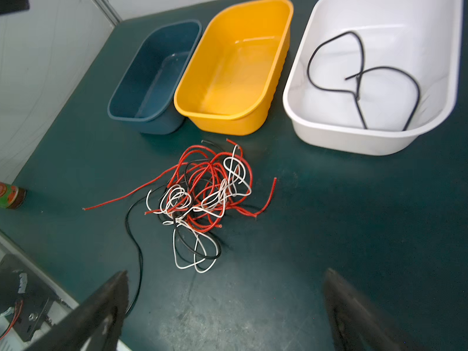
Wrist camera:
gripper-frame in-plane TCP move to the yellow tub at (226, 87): 0.7 centimetres right; 4.7 centimetres up.
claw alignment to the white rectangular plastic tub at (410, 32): 27.9 centimetres right; 12.7 centimetres up.
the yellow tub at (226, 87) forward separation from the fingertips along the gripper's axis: 36.0 centimetres.
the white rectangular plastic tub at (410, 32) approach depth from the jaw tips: 28.3 centimetres.
